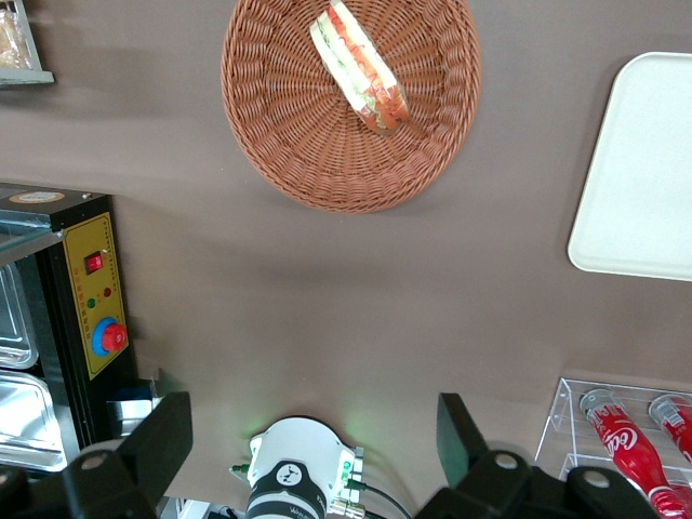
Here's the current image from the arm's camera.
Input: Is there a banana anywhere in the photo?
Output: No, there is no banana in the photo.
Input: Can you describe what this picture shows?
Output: Seen from above, a grey-brown surface holds a round wicker basket with a wrapped sandwich, a pale tray, red-labelled bottles in a clear bin and a black machine with a yellow panel, with part of a white robot and dark gripper fingers at the bottom edge.
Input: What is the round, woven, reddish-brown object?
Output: It is a wicker basket.
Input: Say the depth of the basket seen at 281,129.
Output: 540 millimetres
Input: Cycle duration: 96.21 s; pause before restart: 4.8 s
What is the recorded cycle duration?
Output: 96.21 s
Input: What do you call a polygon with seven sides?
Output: A seven-sided polygon is called a heptagon.
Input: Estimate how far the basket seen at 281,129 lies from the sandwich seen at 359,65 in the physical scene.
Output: 160 millimetres
